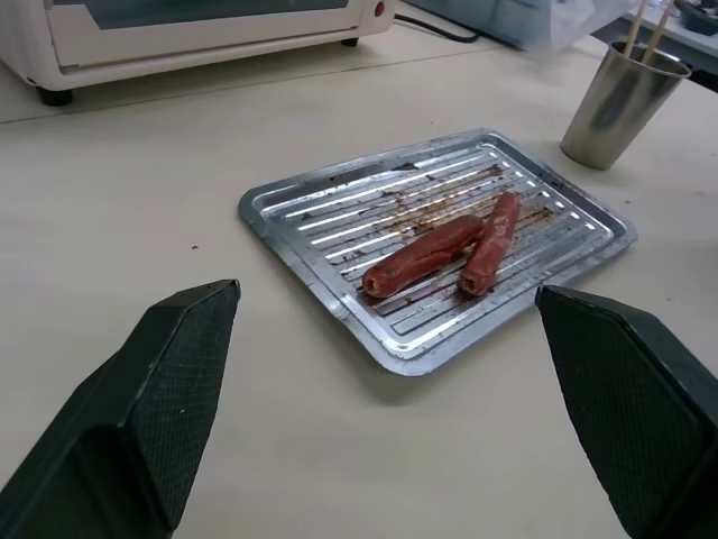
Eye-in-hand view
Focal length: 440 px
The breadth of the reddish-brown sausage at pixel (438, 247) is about 18 millimetres.
